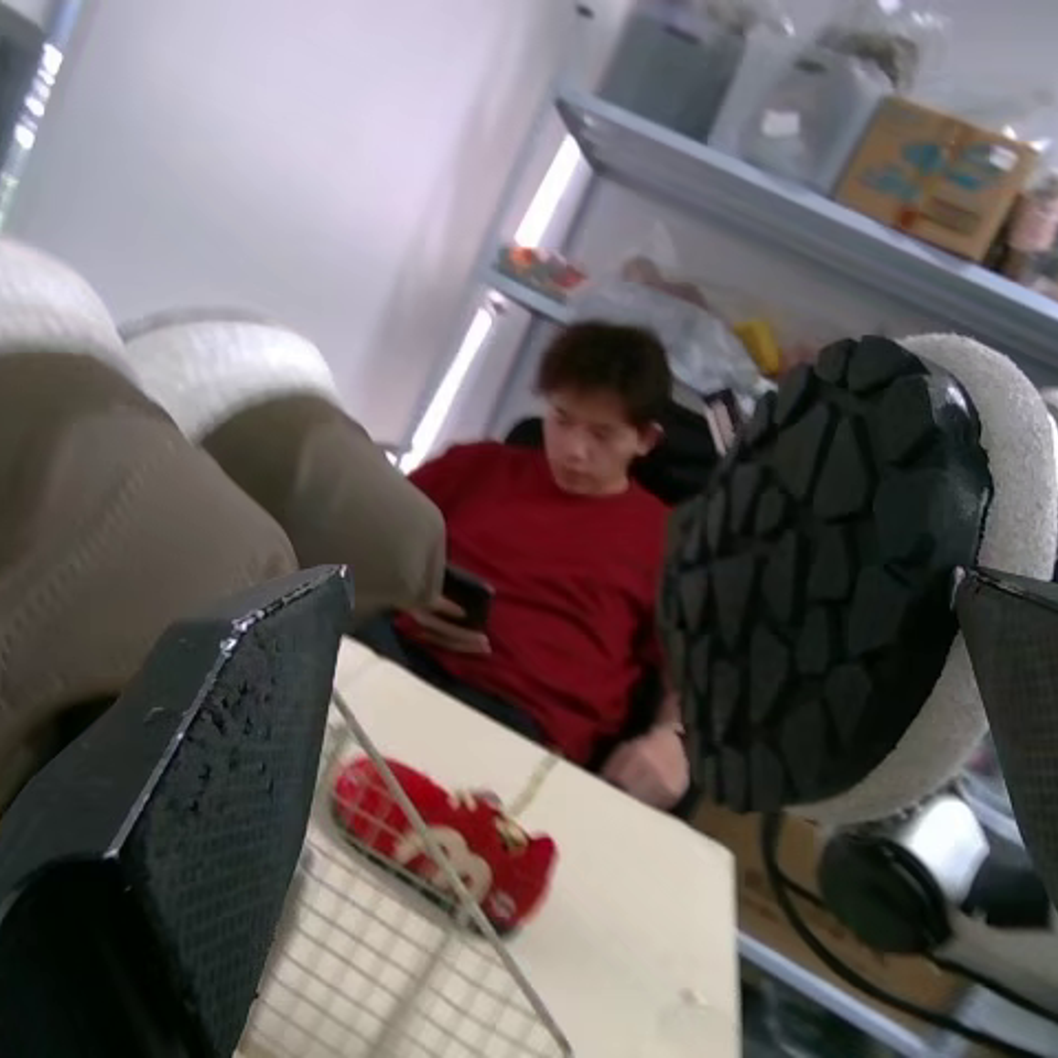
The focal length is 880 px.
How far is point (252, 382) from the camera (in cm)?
23.8
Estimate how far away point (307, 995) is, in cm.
40.7
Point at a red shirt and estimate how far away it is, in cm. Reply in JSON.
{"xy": [554, 607], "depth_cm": 119.8}
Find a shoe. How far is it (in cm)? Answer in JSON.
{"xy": [505, 865], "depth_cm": 52.1}
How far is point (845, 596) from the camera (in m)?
0.121
